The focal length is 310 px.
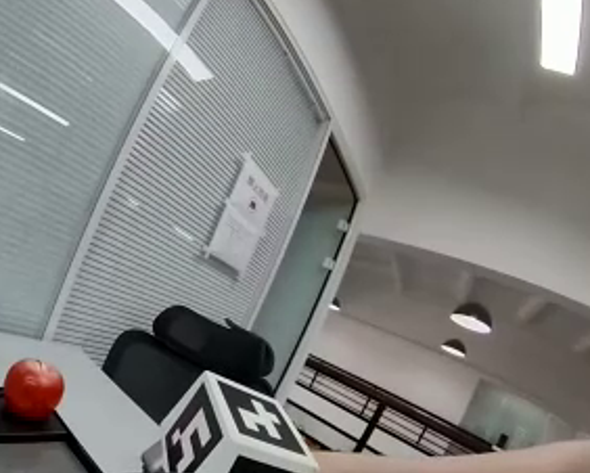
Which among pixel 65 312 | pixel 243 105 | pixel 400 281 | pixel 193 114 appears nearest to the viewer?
pixel 65 312

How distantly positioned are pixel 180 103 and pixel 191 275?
678 millimetres

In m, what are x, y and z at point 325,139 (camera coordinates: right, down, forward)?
(0.200, -0.594, 2.086)

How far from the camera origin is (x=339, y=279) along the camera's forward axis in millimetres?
2705

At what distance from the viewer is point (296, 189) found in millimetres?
1927

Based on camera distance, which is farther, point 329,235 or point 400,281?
point 400,281

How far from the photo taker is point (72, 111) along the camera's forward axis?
74.6cm

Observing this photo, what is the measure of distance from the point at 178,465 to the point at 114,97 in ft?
3.404

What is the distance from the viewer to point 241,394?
0.592 feet

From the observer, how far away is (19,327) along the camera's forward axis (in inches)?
25.35

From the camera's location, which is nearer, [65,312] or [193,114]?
[65,312]

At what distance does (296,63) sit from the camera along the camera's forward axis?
1.735 metres

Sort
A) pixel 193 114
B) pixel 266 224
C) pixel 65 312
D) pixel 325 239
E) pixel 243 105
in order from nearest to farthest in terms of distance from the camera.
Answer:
pixel 65 312 → pixel 193 114 → pixel 243 105 → pixel 266 224 → pixel 325 239

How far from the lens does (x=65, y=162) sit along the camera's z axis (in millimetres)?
746

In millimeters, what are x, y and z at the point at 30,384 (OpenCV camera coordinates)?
(-297, 166, 248)

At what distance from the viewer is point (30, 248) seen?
66.7cm

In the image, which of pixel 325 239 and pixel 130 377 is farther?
pixel 325 239

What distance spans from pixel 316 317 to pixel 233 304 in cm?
116.9

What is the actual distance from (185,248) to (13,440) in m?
1.047

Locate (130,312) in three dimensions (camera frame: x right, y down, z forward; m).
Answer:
(-0.582, 0.267, 1.017)

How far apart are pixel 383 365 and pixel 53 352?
5.361 m

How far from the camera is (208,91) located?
1214mm

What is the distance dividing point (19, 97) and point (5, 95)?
4.0 centimetres
